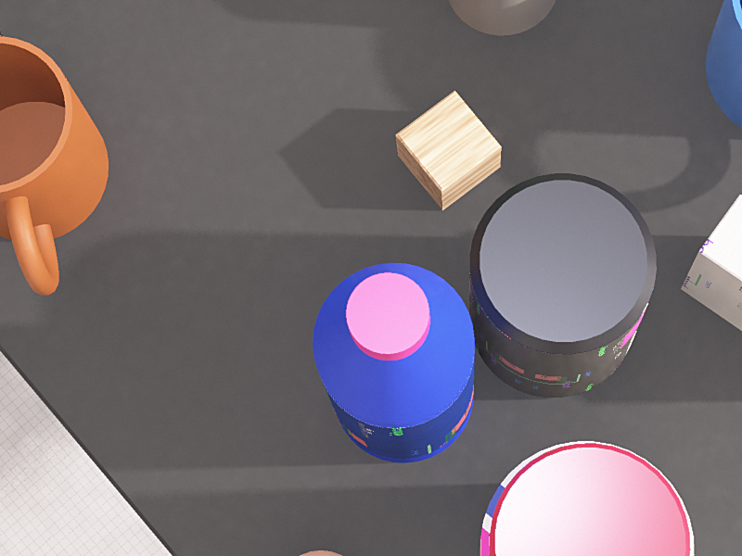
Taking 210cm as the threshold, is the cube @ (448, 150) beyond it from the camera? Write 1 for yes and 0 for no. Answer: 0
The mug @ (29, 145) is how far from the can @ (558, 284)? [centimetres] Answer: 27.7
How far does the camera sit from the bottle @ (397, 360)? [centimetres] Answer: 70.7
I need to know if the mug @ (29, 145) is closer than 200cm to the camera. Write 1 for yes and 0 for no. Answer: 1
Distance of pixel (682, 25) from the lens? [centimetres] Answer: 89.0
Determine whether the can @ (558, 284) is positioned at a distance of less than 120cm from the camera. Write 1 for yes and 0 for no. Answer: 1
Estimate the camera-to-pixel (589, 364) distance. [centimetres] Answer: 78.1
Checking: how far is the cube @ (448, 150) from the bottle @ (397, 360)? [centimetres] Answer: 16.7
